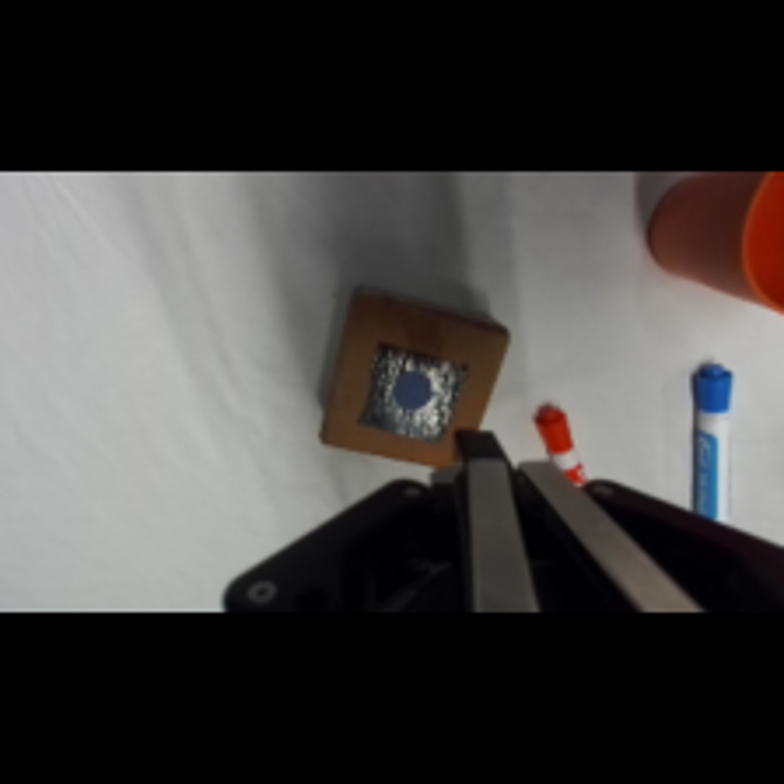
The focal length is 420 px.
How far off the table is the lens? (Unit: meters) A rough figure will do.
0.26m
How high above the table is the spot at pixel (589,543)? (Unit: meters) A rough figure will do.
0.19m
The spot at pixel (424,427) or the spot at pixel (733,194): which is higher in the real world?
the spot at pixel (733,194)
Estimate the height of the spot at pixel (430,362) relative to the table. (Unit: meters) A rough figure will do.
0.04m
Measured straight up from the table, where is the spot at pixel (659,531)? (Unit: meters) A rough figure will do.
0.18m
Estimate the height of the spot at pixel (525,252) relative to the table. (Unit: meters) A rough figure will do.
0.00m
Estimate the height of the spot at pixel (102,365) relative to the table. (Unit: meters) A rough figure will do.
0.00m
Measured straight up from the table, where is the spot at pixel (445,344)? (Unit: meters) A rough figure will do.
0.04m
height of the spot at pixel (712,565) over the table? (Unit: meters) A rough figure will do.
0.19m
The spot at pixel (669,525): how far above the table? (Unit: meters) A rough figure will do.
0.18m
